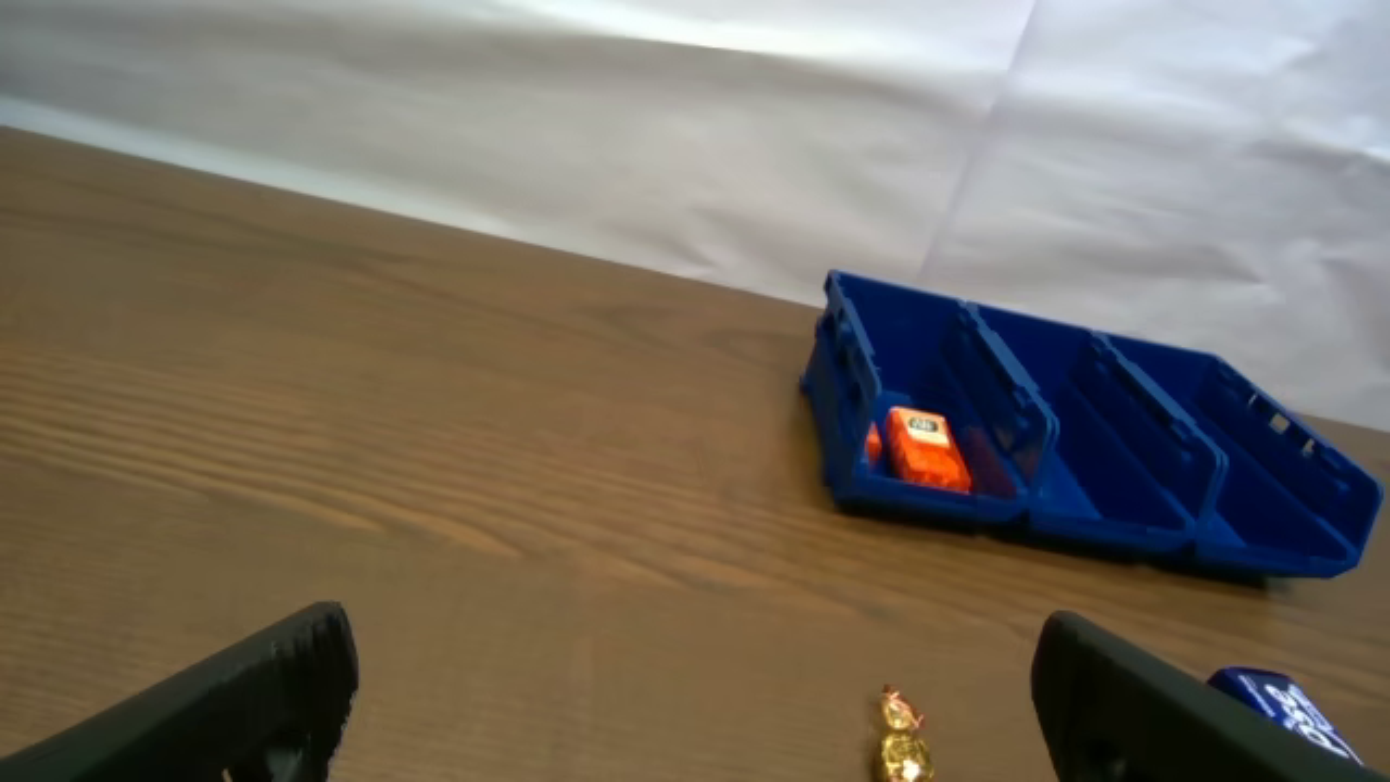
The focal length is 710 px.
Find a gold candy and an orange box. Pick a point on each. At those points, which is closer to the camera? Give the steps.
Gold candy: pixel (895, 750), depth ≈ 26.6 cm
Orange box: pixel (928, 463), depth ≈ 39.5 cm
Comparison: 26.6 < 39.5
Closer: gold candy
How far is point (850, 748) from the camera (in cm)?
27.4
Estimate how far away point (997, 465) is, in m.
0.390
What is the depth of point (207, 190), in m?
0.563
